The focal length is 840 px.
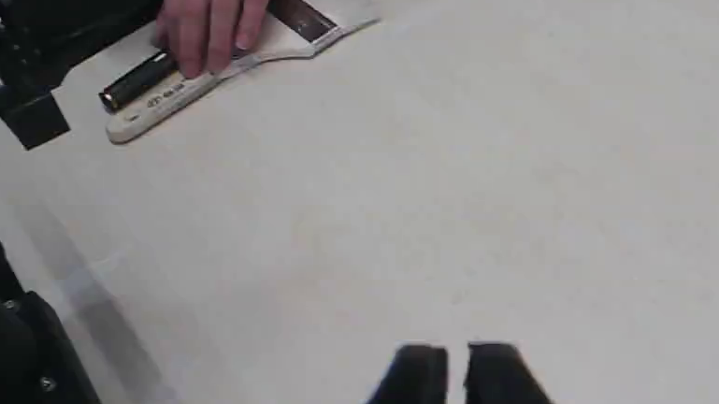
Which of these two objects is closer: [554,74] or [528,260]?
[528,260]

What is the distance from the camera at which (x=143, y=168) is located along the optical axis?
26.15 inches

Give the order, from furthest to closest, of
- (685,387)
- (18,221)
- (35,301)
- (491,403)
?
(18,221) → (35,301) → (685,387) → (491,403)

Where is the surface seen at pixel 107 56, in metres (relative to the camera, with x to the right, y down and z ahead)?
(-0.223, -0.129, 0.779)

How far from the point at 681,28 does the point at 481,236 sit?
23.6 centimetres

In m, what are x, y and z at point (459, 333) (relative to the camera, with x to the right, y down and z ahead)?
(0.059, 0.078, 0.489)

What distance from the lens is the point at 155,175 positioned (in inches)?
25.80

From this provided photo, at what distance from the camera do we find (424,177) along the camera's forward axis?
58.0 cm

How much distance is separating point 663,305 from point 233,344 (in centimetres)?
26.1

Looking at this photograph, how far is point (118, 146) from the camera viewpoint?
2.262 feet

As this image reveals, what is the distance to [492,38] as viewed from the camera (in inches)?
26.03

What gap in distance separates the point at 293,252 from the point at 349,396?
0.120 metres

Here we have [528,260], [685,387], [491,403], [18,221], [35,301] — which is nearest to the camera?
[491,403]

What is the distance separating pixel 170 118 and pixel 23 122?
1.040 feet

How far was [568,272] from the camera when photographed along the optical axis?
0.496 meters

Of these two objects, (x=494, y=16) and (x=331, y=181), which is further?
(x=494, y=16)

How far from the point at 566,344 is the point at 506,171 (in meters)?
0.143

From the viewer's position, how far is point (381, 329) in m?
0.506

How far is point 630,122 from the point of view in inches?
22.16

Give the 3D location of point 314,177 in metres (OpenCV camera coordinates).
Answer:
(-0.032, -0.018, 0.609)

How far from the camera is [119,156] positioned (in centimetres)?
68.0

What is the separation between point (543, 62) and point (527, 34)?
0.124 feet
